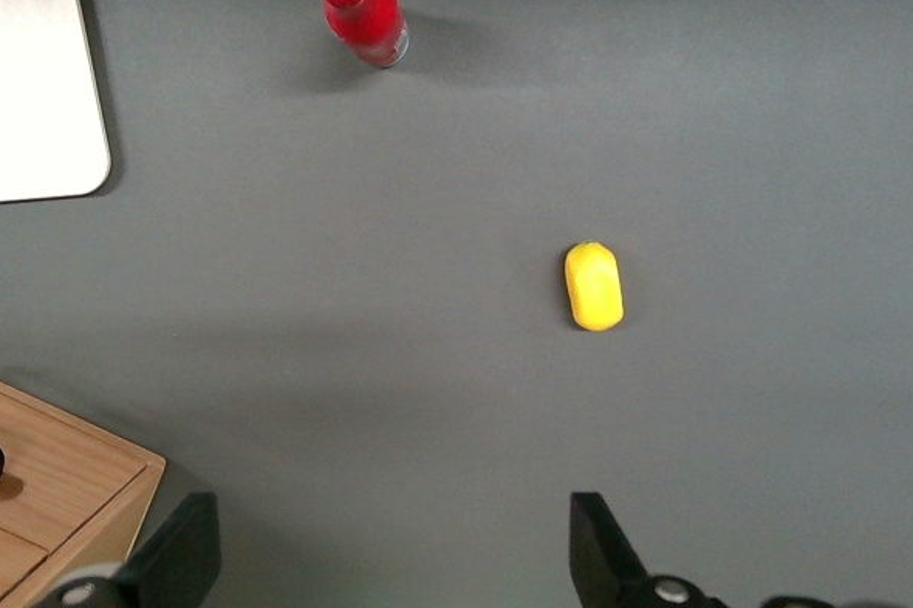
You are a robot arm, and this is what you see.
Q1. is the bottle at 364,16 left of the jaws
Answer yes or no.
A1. Yes.

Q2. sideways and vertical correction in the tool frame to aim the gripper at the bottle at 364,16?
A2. Left by 3.0 centimetres; up by 20.5 centimetres.

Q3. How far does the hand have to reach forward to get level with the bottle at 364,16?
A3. 25.5 centimetres.

